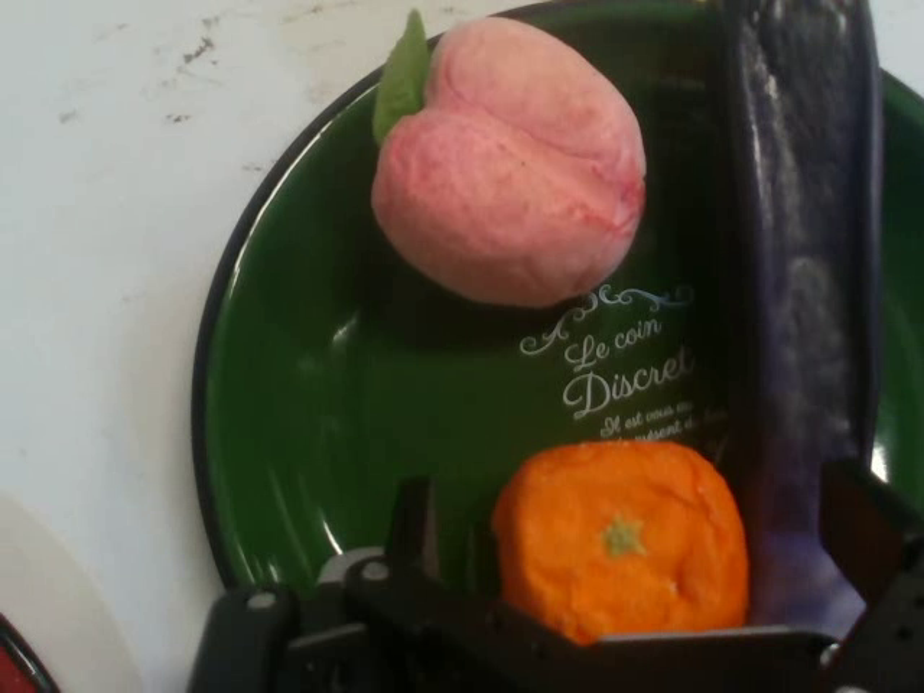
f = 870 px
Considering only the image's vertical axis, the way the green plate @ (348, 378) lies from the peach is down.
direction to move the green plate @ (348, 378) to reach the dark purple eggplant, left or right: right
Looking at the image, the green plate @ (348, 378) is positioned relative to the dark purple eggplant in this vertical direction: down.
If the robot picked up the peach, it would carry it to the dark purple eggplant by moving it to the right in the frame.
